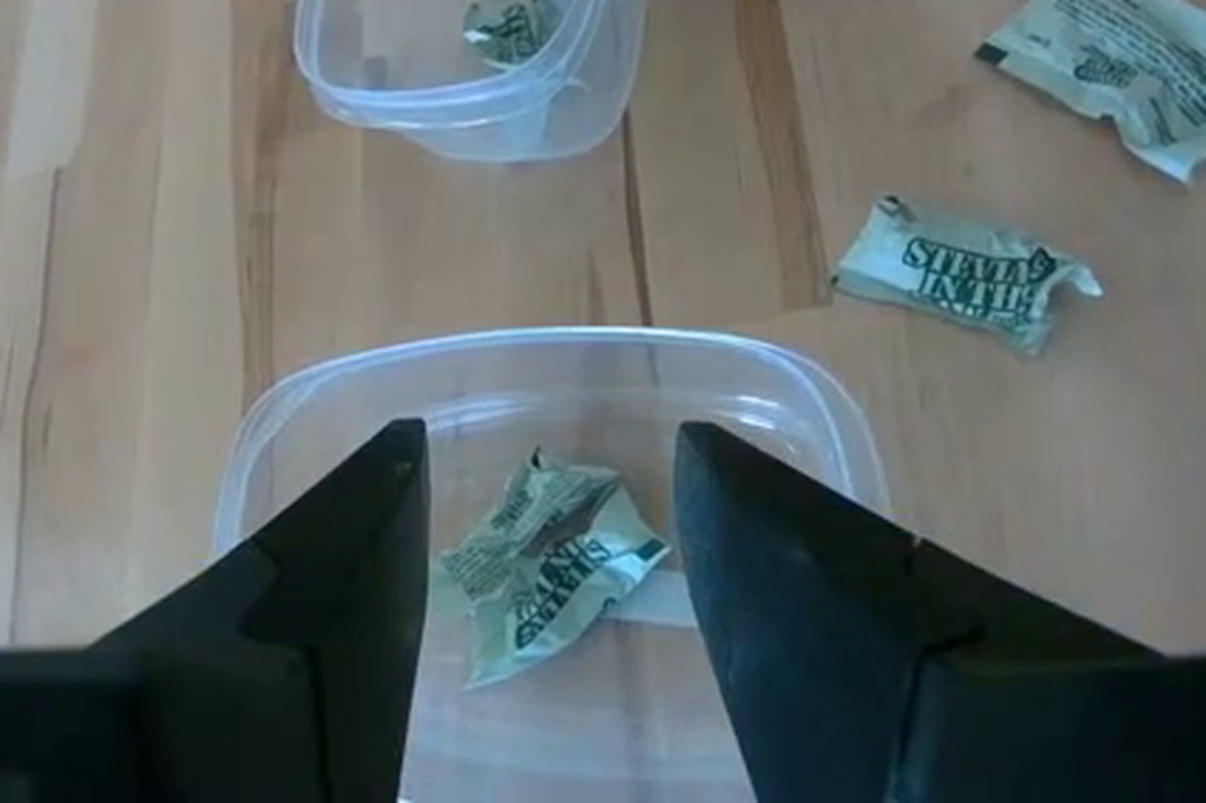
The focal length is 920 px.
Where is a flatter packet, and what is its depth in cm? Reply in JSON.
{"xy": [1108, 41], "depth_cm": 19.8}
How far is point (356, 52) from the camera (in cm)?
30.6
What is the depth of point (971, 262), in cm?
19.6
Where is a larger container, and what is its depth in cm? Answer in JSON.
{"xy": [597, 727], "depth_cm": 21.0}
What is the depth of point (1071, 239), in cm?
19.5
